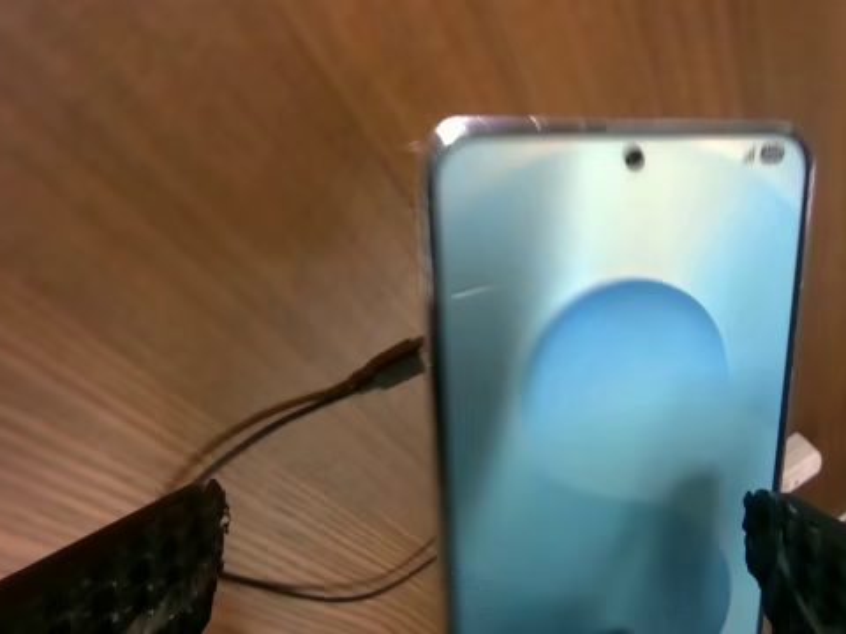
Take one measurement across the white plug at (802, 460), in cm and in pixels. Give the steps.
Physical size ≈ 4.1 cm
Edges: (800, 485), (805, 439)
Apparent size = √((805 - 800)² + (485 - 439)²) = 46 px
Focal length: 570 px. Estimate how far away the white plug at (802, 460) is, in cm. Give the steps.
Depth = focal length × physical size / apparent size = 570 × 4.1 / 46 = 50.8 cm
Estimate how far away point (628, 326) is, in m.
0.101
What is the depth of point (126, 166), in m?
0.179
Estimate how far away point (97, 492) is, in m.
0.244
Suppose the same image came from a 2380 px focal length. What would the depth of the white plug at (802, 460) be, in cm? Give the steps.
Depth = focal length × physical size / apparent size = 2380 × 4.1 / 46 = 212.1 cm
